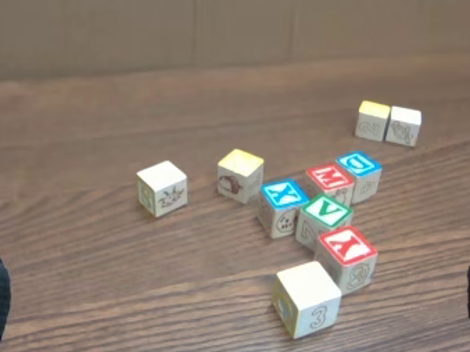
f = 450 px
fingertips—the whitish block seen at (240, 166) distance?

I estimate 282 mm.

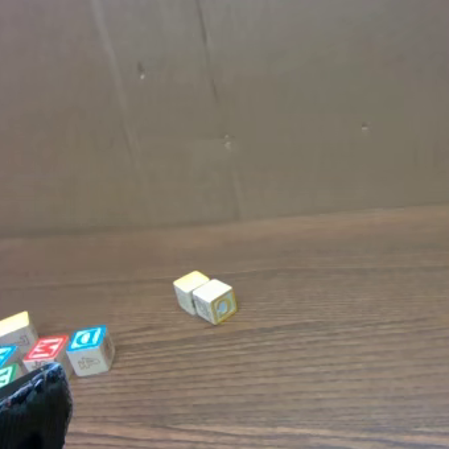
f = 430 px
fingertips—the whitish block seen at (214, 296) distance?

I estimate 337 mm.

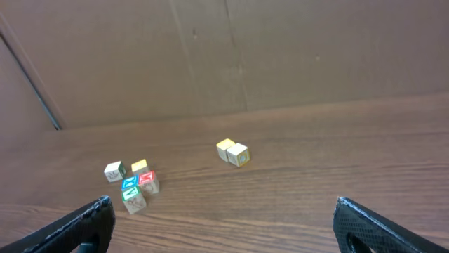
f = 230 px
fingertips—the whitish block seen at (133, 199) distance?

I estimate 335 mm.

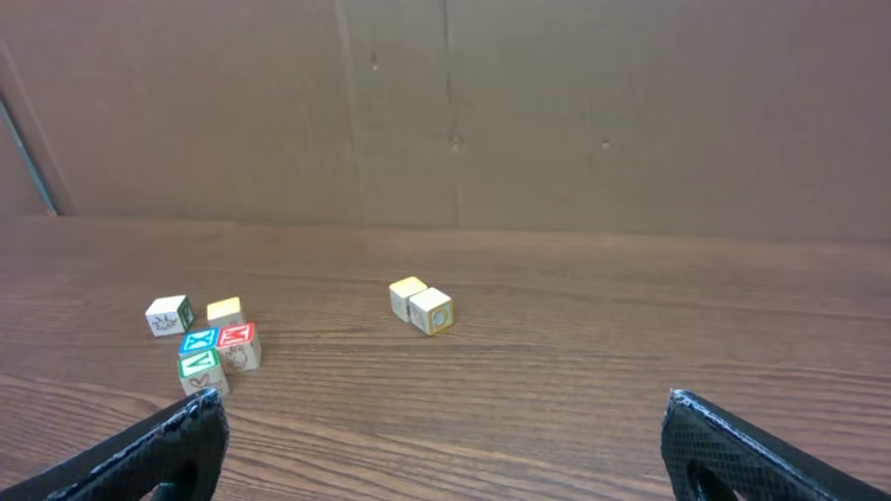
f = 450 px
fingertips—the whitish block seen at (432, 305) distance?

I estimate 325 mm.

